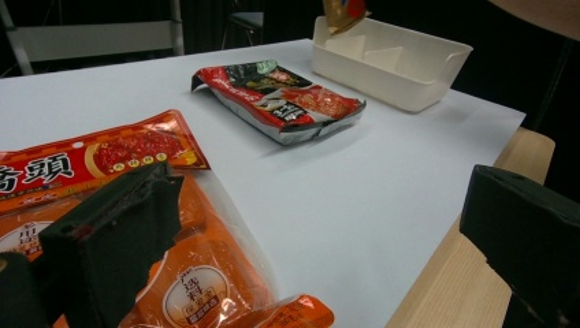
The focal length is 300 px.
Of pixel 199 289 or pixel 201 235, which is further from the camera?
pixel 201 235

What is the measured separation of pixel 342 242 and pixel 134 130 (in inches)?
8.57

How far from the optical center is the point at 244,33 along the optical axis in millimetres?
2597

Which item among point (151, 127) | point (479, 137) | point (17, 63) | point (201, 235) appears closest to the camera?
point (201, 235)

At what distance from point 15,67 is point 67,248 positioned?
78.68 inches

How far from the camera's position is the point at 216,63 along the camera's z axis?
0.523 meters

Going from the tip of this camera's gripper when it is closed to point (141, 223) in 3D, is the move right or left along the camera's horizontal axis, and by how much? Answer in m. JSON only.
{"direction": "left", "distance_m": 0.044}

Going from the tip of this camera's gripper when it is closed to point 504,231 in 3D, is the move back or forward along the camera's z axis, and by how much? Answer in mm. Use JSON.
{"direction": "back", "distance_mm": 40}

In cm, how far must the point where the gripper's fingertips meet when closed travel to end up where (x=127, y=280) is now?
6.9

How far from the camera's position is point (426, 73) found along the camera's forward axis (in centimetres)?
52.1

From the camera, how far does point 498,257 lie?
0.248 ft

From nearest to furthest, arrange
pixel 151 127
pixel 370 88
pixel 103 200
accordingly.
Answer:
pixel 103 200 → pixel 151 127 → pixel 370 88

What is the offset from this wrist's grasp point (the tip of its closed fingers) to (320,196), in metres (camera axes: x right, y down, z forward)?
(0.018, 0.021, 0.155)

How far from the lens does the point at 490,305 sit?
0.705 feet

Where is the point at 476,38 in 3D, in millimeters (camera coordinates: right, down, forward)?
(405, -273, 640)

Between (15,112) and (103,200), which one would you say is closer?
(103,200)

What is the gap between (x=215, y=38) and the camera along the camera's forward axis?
248.3 centimetres

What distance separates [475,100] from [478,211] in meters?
0.563

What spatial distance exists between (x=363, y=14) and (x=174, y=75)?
0.314 m

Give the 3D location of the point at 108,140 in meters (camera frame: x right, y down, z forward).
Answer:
(-0.166, -0.022, 0.270)

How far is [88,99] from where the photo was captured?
0.358m

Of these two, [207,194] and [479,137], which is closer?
[207,194]

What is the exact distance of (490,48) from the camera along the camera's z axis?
0.627 metres

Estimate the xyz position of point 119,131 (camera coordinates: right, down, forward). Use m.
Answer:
(-0.161, -0.031, 0.279)

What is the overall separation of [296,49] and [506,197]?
64.9 cm

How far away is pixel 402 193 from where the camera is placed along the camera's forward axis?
11.37 inches

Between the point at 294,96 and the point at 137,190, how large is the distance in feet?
0.964
